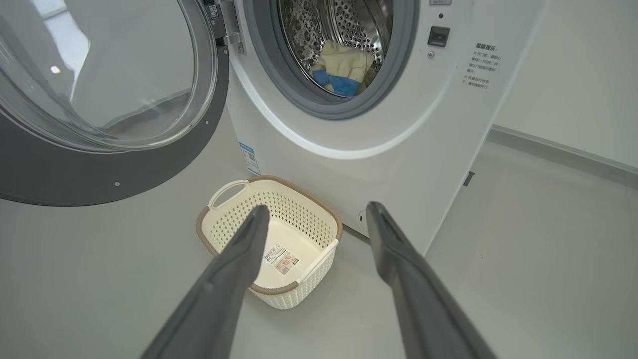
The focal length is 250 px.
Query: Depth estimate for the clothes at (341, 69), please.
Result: 525 millimeters
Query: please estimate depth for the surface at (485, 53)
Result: 262 millimeters
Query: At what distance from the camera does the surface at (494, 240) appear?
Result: 625 millimeters
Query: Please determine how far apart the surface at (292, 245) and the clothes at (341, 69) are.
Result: 427 millimeters
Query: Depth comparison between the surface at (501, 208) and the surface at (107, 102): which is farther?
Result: The surface at (501, 208)
